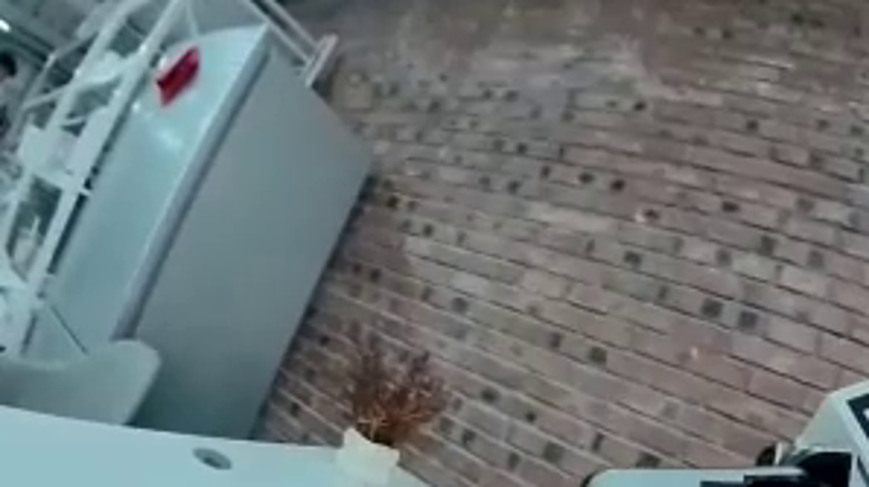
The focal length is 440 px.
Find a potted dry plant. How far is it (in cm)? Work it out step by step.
Location: (395, 398)
Opposite edges: (347, 407), (430, 421)
Apparent span = √((430 - 347)² + (421 - 407)²) = 84 px
Real span ≈ 14.6 cm
Distance = focal length × real span / apparent span = 440 × 14.6 / 84 = 76.5 cm
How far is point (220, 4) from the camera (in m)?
1.336
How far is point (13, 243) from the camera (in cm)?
155.7
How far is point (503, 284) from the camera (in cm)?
107.8
